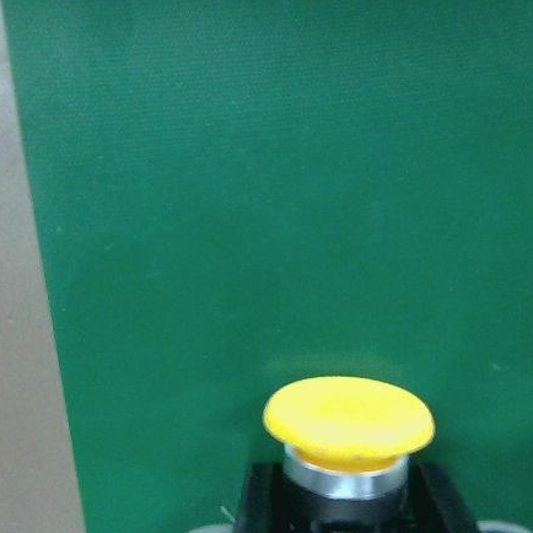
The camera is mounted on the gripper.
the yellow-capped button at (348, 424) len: 40 mm
